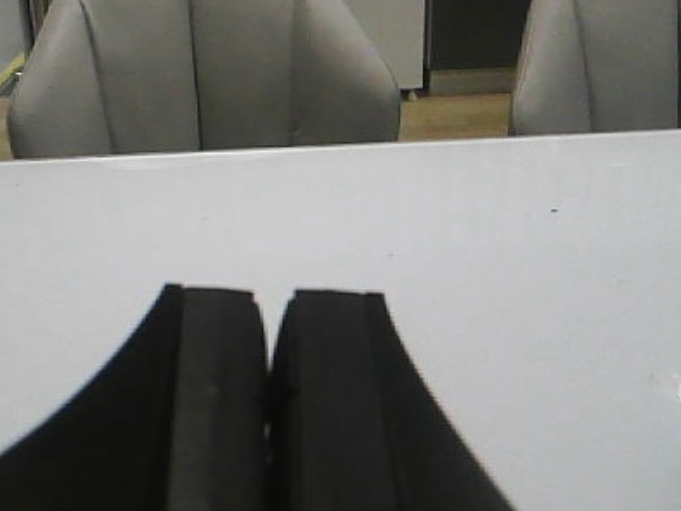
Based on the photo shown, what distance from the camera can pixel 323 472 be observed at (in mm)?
81

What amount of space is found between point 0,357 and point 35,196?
26.5 cm

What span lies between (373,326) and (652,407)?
0.449 m

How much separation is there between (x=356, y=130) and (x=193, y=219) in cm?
39.6

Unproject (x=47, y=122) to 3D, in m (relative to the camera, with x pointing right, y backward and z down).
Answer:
(-0.350, -0.985, -0.158)

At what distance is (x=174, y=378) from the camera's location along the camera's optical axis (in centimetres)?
9.4

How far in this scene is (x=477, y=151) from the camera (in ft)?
2.886

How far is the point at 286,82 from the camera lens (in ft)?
3.642

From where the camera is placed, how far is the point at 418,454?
0.086 metres

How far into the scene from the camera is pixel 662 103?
3.589 ft

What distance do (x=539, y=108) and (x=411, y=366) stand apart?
943 millimetres

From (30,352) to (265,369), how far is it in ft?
1.642

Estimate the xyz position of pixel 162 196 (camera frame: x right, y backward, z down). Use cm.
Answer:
(-16.7, -78.4, -5.4)

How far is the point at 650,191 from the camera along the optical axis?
790 millimetres

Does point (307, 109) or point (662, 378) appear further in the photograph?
point (307, 109)

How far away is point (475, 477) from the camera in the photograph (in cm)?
8.4

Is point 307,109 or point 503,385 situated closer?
point 503,385

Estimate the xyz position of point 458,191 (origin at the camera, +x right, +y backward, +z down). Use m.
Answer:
(0.108, -0.792, -0.059)

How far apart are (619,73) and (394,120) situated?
281mm

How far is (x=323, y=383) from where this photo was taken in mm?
95

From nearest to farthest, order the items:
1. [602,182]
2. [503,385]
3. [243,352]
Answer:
[243,352] < [503,385] < [602,182]

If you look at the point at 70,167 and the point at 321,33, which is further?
the point at 321,33

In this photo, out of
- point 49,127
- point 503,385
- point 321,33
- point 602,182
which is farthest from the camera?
point 321,33
